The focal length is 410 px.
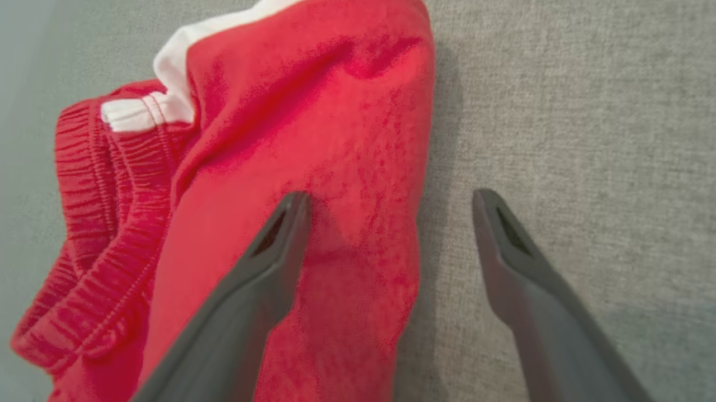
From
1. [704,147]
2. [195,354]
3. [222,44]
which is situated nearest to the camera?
[195,354]

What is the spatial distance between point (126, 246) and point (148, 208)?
0.050ft

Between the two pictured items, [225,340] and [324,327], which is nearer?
[225,340]

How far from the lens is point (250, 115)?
12.1cm

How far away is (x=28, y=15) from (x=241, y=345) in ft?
3.094

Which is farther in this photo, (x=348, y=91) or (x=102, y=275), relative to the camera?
(x=102, y=275)

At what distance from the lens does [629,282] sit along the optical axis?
0.102m

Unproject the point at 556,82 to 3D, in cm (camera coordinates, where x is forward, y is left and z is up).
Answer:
(12.0, -6.1, 3.6)

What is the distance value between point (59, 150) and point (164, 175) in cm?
4.8

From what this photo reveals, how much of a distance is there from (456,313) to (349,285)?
3.6 cm

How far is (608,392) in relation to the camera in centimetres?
5.9

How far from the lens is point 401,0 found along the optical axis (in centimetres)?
10.9

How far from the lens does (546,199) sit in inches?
4.56

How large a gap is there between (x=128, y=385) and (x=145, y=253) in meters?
0.044

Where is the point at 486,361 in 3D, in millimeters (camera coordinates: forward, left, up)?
(118, -37, -45)

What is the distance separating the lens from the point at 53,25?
40.0cm

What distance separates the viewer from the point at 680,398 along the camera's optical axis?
3.69 inches

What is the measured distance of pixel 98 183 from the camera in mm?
164

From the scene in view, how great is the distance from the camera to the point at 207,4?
23.5 cm

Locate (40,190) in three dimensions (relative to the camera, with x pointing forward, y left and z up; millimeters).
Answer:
(306, 233, 8)

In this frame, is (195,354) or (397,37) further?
(397,37)

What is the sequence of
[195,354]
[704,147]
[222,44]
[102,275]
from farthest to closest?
[102,275] → [222,44] → [704,147] → [195,354]
